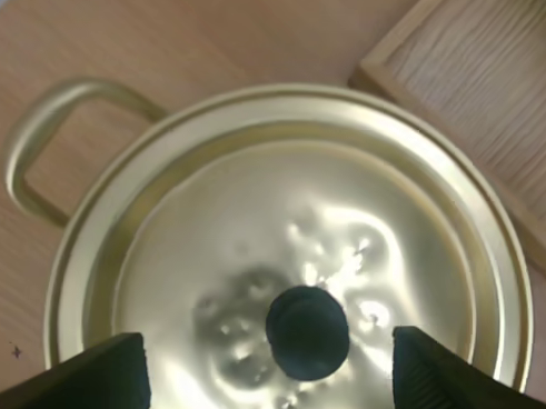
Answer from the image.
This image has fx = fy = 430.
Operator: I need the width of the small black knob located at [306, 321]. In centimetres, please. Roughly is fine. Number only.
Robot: 2
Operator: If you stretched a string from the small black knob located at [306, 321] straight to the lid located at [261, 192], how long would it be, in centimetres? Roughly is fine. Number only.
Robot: 5
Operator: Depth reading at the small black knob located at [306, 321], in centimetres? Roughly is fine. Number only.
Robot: 12
